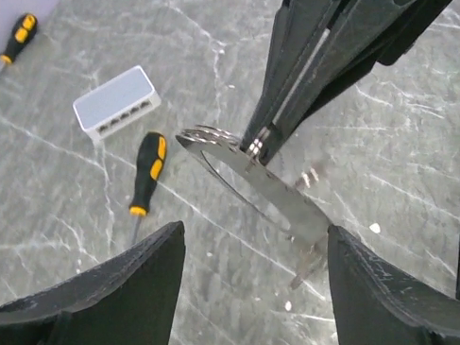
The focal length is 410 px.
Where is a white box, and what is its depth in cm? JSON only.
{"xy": [124, 99], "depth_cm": 52.2}
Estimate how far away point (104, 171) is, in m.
0.492
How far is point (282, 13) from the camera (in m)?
0.186
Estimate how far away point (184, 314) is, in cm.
37.3
